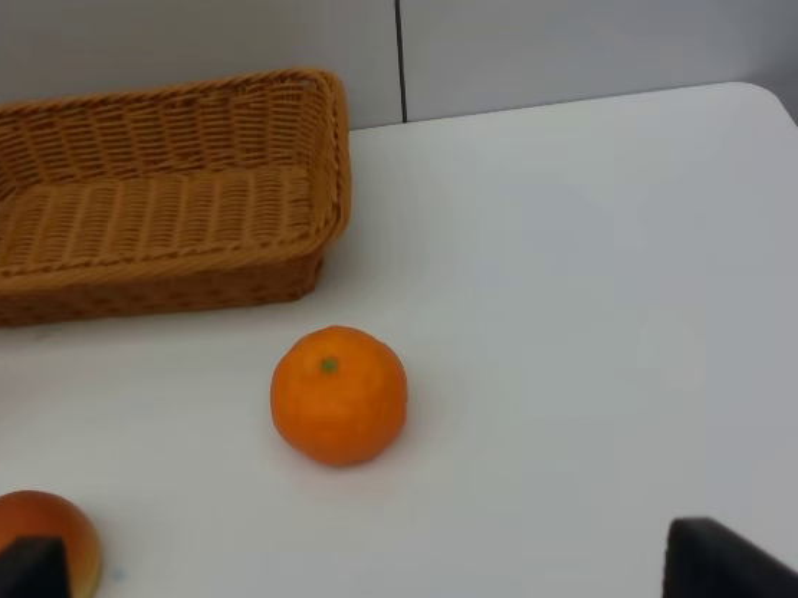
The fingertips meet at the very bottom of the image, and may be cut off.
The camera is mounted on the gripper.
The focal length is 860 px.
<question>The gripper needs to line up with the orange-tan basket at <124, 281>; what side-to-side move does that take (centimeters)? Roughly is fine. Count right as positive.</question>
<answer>-12</answer>
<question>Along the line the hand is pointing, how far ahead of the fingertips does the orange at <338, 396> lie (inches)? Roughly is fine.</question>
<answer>11</answer>
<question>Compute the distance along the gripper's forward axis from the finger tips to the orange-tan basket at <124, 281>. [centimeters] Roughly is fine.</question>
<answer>37</answer>
